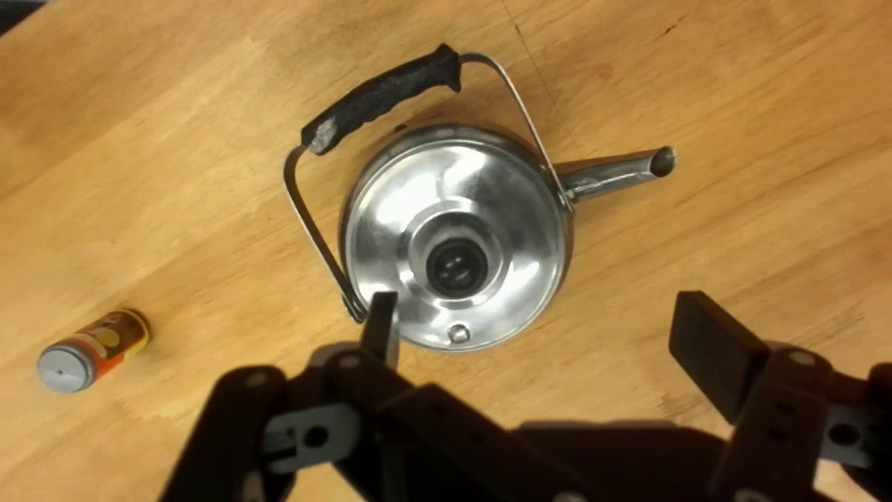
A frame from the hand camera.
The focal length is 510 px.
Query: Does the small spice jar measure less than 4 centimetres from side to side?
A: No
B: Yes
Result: B: Yes
